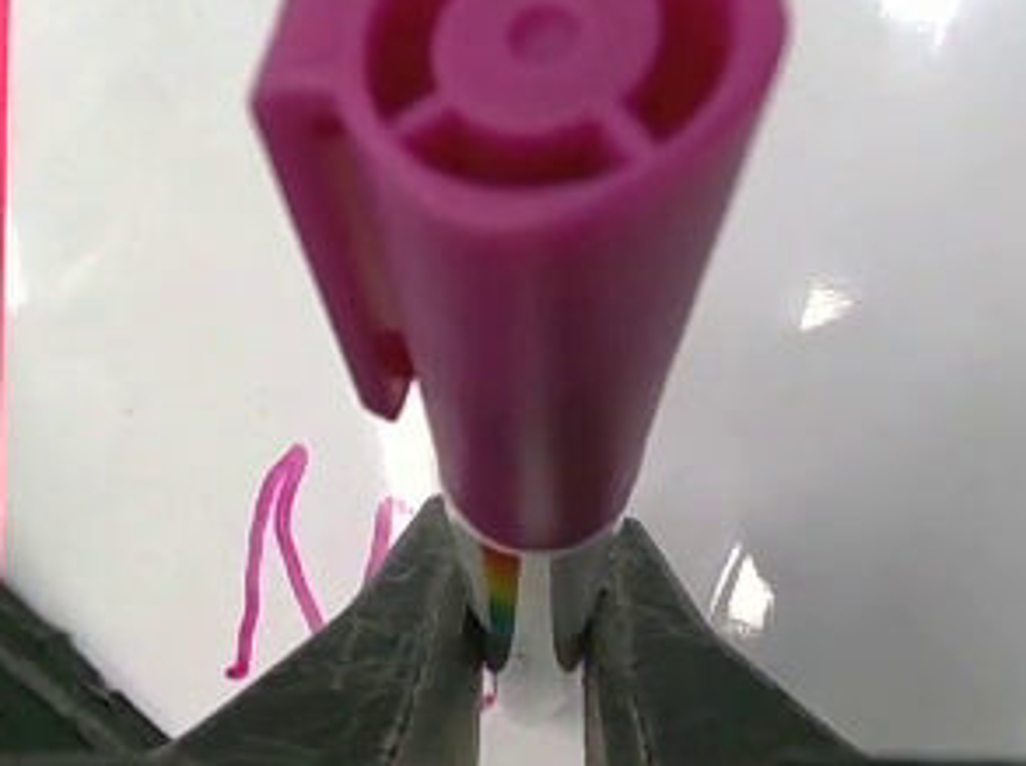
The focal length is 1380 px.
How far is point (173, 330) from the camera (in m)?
0.211
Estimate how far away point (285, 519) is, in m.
0.209
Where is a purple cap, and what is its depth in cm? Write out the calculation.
Location: (509, 110)
Opposite edges: (256, 93), (709, 250)
Apparent size = √((709 - 256)² + (250 - 93)²) = 479 px
Actual size ≈ 1.8 cm
Depth = focal length × actual size / apparent size = 1380 × 1.8 / 479 = 5.2 cm
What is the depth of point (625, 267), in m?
0.053
